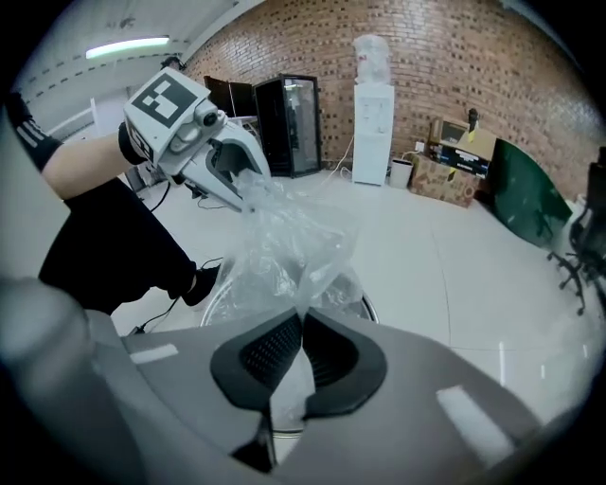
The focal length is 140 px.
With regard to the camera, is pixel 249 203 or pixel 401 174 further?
pixel 401 174

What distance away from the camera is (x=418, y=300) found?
41.7cm

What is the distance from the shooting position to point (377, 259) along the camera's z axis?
23.23 inches

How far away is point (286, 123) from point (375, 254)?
141.7cm

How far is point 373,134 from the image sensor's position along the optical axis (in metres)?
0.93

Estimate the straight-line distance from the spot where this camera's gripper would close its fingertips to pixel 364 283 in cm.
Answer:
48.4

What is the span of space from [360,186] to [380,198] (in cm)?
27.0

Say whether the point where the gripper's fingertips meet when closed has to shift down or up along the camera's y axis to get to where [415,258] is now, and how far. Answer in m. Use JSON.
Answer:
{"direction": "down", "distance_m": 0.044}

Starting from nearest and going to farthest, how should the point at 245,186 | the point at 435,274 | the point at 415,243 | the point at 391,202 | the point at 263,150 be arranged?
the point at 245,186, the point at 435,274, the point at 415,243, the point at 391,202, the point at 263,150

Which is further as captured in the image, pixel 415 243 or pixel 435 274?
pixel 415 243

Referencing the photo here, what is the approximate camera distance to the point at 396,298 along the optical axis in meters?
0.44

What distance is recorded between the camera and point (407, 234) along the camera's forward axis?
68.7 centimetres

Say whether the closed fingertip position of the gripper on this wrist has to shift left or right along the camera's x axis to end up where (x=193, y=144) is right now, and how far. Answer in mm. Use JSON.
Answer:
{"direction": "left", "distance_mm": 116}

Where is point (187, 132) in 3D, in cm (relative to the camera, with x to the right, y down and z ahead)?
(-12.5, -11.3, 10.6)

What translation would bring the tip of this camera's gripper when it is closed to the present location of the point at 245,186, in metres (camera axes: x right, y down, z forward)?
(-0.067, -0.118, 0.063)

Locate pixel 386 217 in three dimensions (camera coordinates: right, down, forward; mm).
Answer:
(522, -125, 818)

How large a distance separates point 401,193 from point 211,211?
165.0cm

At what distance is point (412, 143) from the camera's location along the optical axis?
43.02 inches

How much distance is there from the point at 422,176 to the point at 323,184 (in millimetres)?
891

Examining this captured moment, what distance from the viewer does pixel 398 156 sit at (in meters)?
1.25

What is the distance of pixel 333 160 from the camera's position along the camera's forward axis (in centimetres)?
159.3

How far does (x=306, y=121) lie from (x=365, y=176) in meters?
0.85

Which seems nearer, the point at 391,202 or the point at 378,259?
the point at 378,259

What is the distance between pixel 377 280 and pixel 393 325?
177 millimetres

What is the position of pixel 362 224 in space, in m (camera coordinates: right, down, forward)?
(0.338, -0.077, 0.787)

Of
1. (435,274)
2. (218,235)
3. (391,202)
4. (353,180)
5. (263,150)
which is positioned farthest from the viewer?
(263,150)

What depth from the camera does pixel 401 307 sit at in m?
0.42
